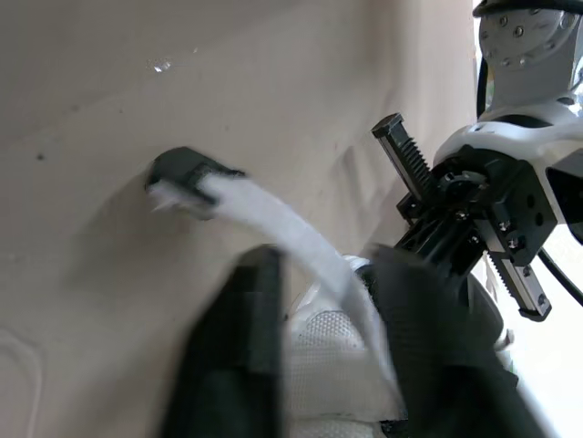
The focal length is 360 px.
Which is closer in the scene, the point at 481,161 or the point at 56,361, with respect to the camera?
the point at 56,361

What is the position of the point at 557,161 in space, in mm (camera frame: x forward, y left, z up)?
(137, -106, 24)

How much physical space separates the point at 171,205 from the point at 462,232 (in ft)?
0.390

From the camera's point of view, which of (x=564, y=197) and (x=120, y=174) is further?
(x=564, y=197)

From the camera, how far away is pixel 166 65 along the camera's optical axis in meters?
0.097

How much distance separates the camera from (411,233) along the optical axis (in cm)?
15.4

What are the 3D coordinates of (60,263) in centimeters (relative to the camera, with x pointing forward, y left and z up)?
(8.4, 5.6, -1.0)

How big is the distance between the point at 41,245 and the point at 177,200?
0.032m

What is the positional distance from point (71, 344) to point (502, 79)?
0.228 metres

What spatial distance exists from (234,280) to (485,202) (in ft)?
0.396

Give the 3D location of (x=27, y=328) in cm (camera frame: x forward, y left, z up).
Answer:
(8.1, 6.2, -2.5)

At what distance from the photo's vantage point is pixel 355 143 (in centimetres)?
19.0

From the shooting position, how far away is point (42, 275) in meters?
0.082

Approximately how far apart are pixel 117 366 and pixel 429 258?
4.37 inches

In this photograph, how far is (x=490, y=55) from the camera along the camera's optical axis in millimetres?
190

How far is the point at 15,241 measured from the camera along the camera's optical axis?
7.7 cm

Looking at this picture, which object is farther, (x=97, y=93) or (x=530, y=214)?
(x=530, y=214)

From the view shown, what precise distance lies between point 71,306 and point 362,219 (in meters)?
0.151

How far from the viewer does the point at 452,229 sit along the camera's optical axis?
14.9 centimetres

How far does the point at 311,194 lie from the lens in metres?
0.163

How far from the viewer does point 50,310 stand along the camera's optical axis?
0.276ft
